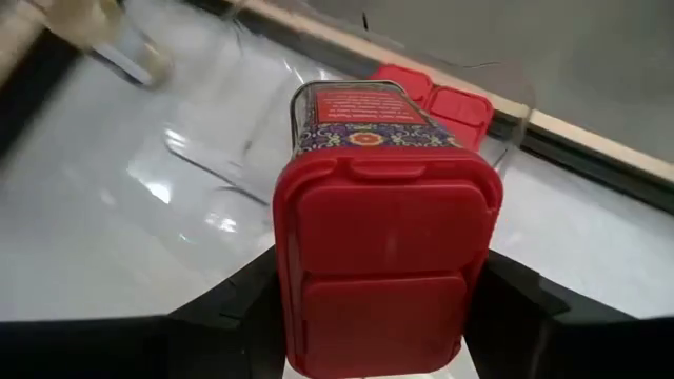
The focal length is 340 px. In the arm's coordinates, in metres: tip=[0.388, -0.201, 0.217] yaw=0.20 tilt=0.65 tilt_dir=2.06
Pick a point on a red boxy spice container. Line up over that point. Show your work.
Red boxy spice container: at (389, 247)
Going straight down, the gripper lands at: (373, 248)
Offset right in the picture ≈ 0.007 m
Offset up in the picture ≈ -0.004 m
Picture right, in the arm's axes = (cos(yaw), sin(yaw)) = (cos(0.20), sin(0.20)) = (0.980, 0.199)
Picture up, in the arm's axes = (-sin(yaw), cos(yaw)) = (-0.199, 0.980)
Move = offset right * picture right + offset up * picture up = 0.007 * (0.980, 0.199) + (-0.004) * (-0.199, 0.980) = (0.008, -0.003) m
Goal = tip + move = (0.388, -0.201) + (0.008, -0.003) = (0.396, -0.204) m
Distance to move = sqrt(0.008^2 + (-0.003)^2) = 0.009 m
Lined up to begin with (within 0.02 m)? 0.009 < 0.02, so yes
